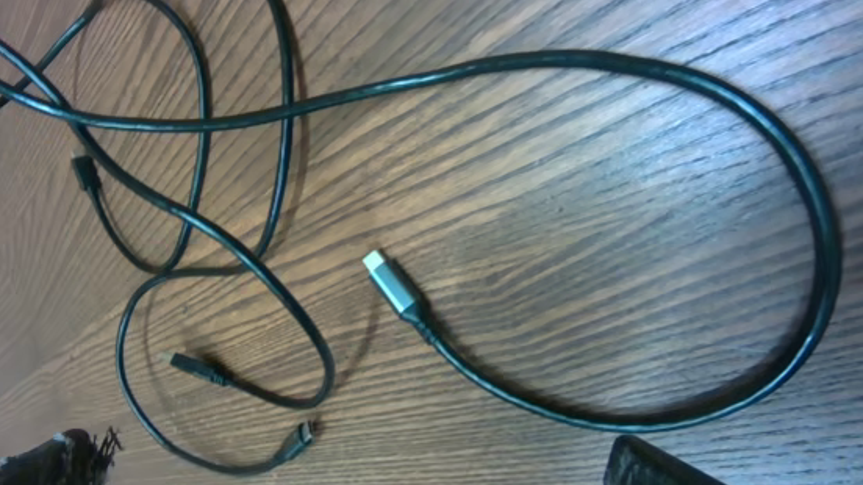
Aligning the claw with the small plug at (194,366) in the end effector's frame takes 10 centimetres left and 10 centimetres down.
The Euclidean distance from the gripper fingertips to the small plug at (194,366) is 22 centimetres.
